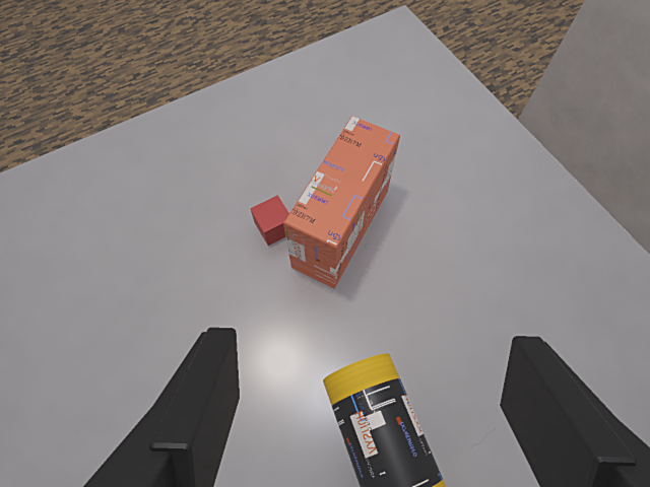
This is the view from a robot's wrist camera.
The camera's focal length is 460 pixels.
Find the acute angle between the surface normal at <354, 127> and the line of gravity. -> About 0°
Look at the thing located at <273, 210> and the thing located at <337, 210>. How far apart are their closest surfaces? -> About 1.2 cm
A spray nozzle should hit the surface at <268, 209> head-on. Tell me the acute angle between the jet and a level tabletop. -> About 90°
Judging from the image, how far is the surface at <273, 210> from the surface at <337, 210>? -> About 6.9 cm
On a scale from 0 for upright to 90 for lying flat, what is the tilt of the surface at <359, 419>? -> About 59°
